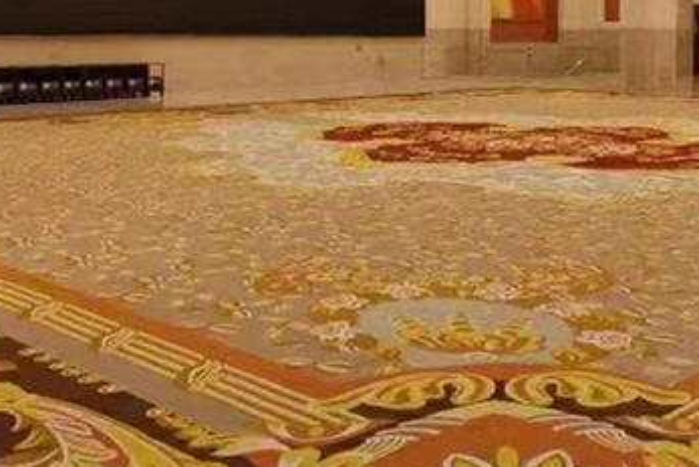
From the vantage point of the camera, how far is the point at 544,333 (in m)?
3.11

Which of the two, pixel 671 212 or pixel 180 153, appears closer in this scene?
pixel 671 212

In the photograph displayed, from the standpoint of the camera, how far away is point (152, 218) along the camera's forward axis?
5206 mm

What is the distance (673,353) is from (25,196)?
4.12 metres

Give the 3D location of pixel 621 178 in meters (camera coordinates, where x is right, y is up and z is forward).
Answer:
(1.58, 0.32, 6.35)

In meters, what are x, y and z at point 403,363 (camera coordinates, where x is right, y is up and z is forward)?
(0.14, -0.33, 2.88)

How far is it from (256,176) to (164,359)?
3.78m

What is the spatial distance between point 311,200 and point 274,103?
7995 mm

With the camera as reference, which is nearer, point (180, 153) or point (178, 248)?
point (178, 248)

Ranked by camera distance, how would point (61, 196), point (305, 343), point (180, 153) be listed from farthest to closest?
point (180, 153), point (61, 196), point (305, 343)

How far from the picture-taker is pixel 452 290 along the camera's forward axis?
12.0ft

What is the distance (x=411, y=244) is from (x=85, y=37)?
1203 centimetres

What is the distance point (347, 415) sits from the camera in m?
2.50

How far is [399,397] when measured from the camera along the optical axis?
2613 millimetres

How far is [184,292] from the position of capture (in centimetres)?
373

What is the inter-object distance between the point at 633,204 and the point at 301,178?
208 cm

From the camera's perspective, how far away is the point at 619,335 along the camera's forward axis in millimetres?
3051

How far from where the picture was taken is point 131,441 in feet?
7.87

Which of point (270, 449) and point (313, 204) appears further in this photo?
point (313, 204)

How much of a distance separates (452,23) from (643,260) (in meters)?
17.1

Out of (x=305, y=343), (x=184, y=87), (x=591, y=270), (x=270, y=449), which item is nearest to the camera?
(x=270, y=449)

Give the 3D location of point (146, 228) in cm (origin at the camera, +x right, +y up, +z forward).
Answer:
(-86, 3, 495)

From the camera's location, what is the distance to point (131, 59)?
636 inches
